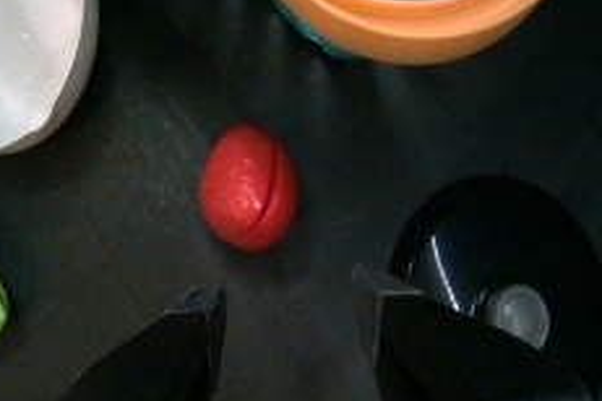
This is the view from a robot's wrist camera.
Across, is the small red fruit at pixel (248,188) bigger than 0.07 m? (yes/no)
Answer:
no
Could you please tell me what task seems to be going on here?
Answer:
Probably picking up an object
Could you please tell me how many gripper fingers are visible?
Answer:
Two
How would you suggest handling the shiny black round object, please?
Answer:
Grip it by its grey knob
